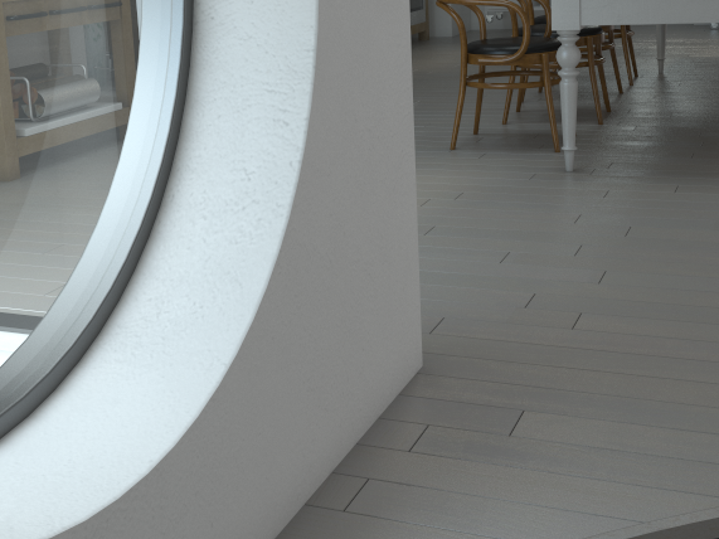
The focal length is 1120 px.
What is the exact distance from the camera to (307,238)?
6.64ft

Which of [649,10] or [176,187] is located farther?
[649,10]

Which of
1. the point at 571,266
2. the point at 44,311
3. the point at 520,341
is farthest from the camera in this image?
the point at 44,311

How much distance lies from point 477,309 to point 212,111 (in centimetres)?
126

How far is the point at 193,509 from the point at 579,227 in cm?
244

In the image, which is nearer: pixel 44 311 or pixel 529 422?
pixel 529 422

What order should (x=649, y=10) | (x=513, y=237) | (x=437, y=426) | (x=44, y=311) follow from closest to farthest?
1. (x=437, y=426)
2. (x=513, y=237)
3. (x=649, y=10)
4. (x=44, y=311)

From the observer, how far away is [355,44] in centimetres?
218

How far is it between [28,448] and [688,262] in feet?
7.68

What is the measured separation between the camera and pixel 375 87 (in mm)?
2301

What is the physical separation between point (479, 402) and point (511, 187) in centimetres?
212

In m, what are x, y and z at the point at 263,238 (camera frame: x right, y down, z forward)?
(-0.17, -0.05, 1.93)

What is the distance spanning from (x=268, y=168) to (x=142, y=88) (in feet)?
52.2

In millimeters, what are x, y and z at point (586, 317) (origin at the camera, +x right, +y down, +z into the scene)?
(591, 123, 2999)

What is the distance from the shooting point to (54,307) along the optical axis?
17404 mm

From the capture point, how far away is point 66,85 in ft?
114

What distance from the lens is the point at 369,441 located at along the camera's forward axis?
233 centimetres

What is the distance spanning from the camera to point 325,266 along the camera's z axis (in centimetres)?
211

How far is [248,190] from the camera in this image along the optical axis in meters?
1.99

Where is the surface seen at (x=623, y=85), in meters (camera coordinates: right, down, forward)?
(1.67, -1.17, 7.11)

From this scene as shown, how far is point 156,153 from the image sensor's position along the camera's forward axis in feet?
6.69

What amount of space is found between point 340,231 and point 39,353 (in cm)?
1597

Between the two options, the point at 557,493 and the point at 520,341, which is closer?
the point at 557,493
